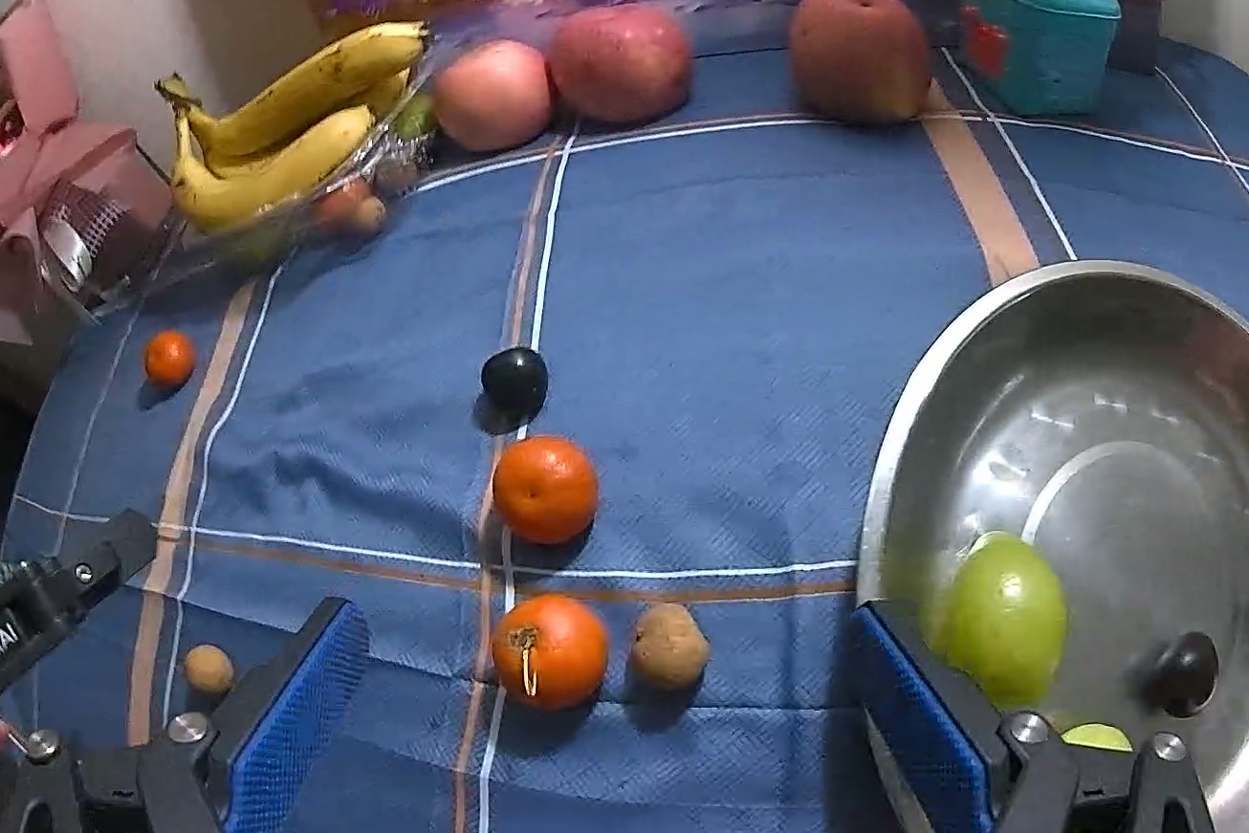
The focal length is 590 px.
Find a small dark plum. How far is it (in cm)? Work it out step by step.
Location: (516, 379)
Opposite edges: (514, 346), (514, 417)
Size in the image = 417 - 346 = 71 px
True size ≈ 2.8 cm
Distance = focal length · true size / size in the image = 590 · 2.8 / 71 = 23.3 cm
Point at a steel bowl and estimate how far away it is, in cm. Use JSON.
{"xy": [1101, 413], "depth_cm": 16.2}
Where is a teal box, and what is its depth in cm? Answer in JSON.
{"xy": [1016, 20], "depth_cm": 18.1}
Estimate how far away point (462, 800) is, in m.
0.176
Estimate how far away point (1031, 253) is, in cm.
18.7
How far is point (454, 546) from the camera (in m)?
0.217
